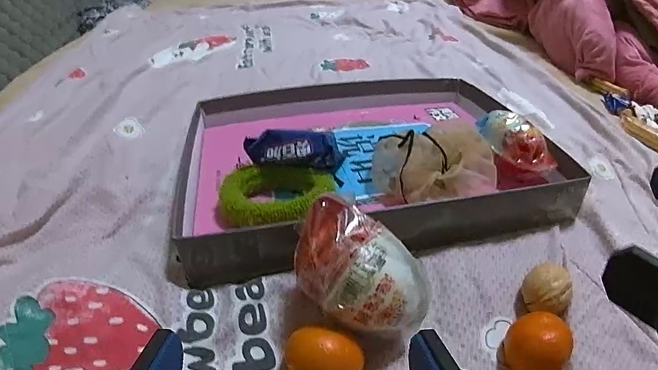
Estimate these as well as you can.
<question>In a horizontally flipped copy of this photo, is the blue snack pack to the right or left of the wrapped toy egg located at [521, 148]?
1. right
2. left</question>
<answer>1</answer>
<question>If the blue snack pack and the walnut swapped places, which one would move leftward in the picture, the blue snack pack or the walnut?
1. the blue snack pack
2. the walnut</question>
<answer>2</answer>
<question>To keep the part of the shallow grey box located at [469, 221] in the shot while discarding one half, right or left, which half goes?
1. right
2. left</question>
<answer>2</answer>
